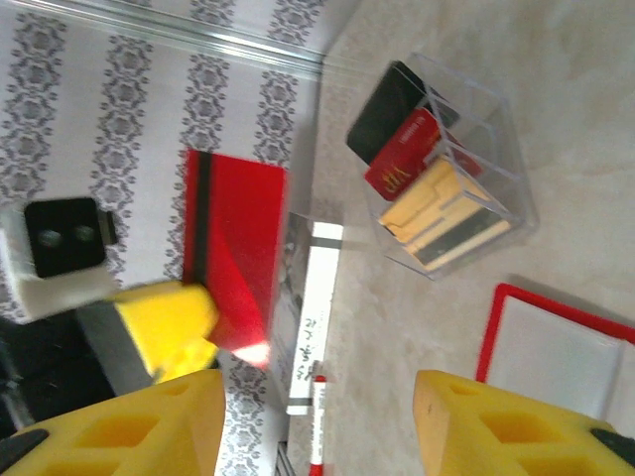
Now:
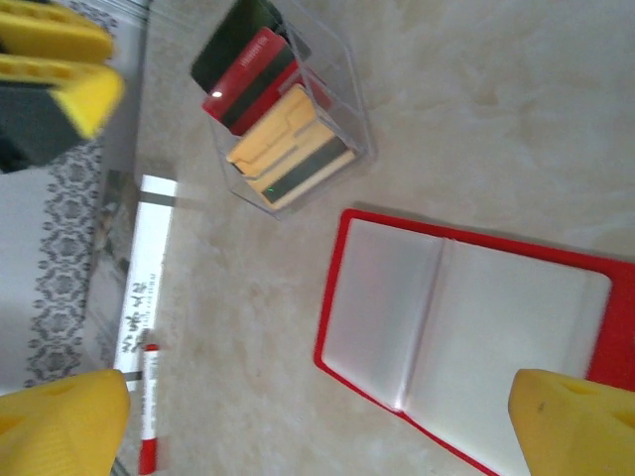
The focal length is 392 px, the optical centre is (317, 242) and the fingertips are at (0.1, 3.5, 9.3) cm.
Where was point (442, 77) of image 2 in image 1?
[620, 136]
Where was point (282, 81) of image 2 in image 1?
[427, 152]
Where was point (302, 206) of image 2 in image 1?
[455, 269]
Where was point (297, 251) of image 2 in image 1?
[450, 316]
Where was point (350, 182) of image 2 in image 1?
[507, 251]
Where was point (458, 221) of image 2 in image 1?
out of view
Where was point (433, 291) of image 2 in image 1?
[609, 404]
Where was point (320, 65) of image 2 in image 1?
[468, 128]
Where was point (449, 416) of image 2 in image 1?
out of view
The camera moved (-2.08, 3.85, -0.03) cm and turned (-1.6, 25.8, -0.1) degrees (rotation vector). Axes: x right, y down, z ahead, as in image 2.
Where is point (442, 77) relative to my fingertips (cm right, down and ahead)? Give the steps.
In image 1: (620, 136)
Lens distortion: small
Without the rotation = (620, 136) rotated by (1.6, -25.8, 0.1) degrees = (401, 146)
Parallax in y = 146 − 77 = 69 px
Pixels from centre = 146 − 242 = -96 px
Depth = (focal length × move down − pixels from centre × move ahead) ÷ parallax = (392 × 3.85 − (-96) × (-0.03)) ÷ 69 = (1509.2 − 2.88) ÷ 69 = 1506.32 ÷ 69 = 21.8 cm
Right of the camera = (x − centre x) × depth ÷ focal length = (442 − 317) × 21.8 ÷ 392 = 7.0 cm
Down from the camera = (y − centre y) × depth ÷ focal length = (77 − 242) × 21.8 ÷ 392 = -9.2 cm
From the fingertips = (right, down, depth) − fingertips = (7.0, -9.2, 21.8) − (0.1, 3.5, 9.3) = (6.9, -12.7, 12.5) cm
Would closing now pinch that exact spot? no
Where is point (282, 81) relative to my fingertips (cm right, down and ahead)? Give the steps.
In image 1: (427, 152)
Lens distortion: small
Without the rotation = (427, 152) rotated by (1.6, -25.8, 0.1) degrees = (247, 142)
Parallax in y = 142 − 81 = 61 px
Pixels from centre = 142 − 242 = -100 px
Depth = (focal length × move down − pixels from centre × move ahead) ÷ parallax = (392 × 3.85 − (-100) × (-0.03)) ÷ 61 = (1509.2 − 3) ÷ 61 = 1506.2 ÷ 61 = 24.7 cm
Right of the camera = (x − centre x) × depth ÷ focal length = (282 − 317) × 24.7 ÷ 392 = -2.2 cm
Down from the camera = (y − centre y) × depth ÷ focal length = (81 − 242) × 24.7 ÷ 392 = -10.1 cm
From the fingertips = (right, down, depth) − fingertips = (-2.2, -10.1, 24.7) − (0.1, 3.5, 9.3) = (-2.3, -13.6, 15.4) cm
Would closing now pinch that exact spot? no
